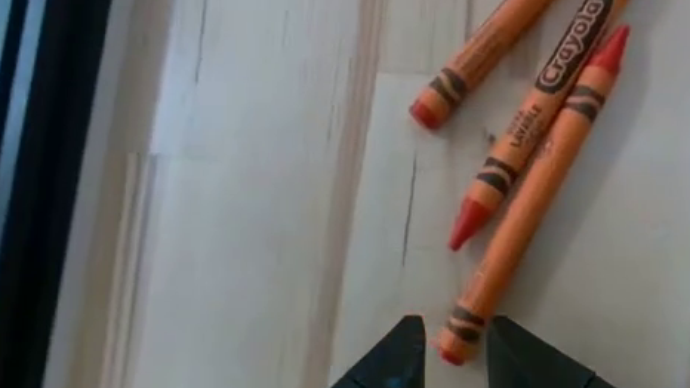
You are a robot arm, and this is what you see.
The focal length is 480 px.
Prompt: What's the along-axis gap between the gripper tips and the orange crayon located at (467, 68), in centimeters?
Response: about 3.2 cm

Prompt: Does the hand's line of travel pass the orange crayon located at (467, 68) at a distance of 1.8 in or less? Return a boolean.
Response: false

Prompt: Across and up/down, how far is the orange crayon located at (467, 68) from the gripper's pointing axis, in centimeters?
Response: right 0.3 cm / up 5.9 cm

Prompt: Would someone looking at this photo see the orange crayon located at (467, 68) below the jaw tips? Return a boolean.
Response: false

